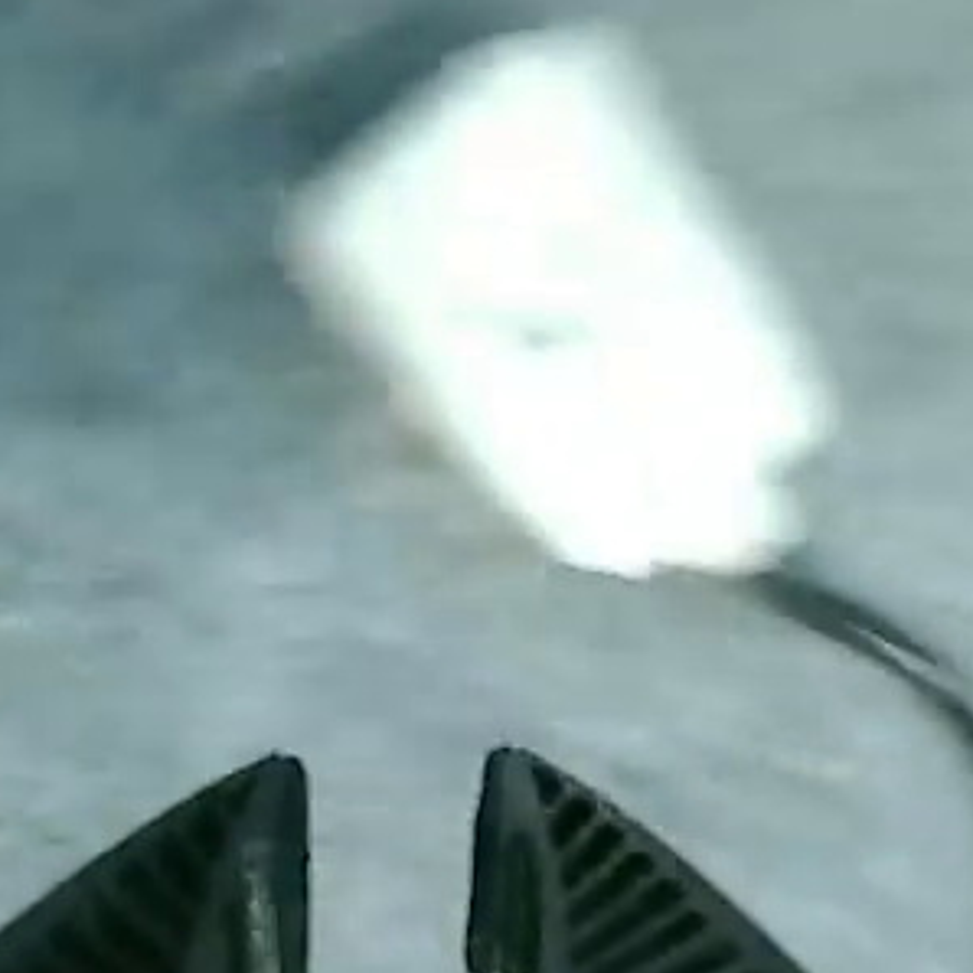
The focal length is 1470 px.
The blurred white block at pixel 569,295 measures 0.041 m across.
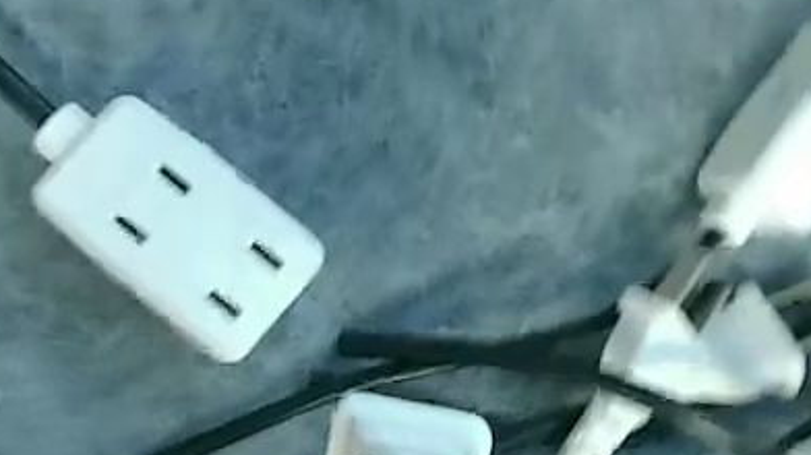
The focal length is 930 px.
The outlet socket at pixel 181,226 measures 0.029 m across.
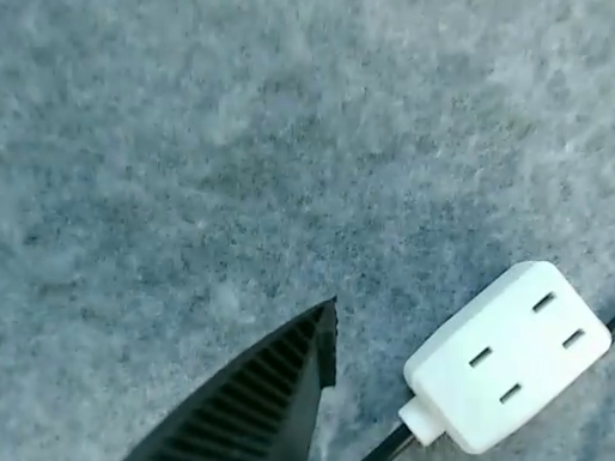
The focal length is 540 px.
The white outlet socket at pixel 507,358 measures 0.034 m across.
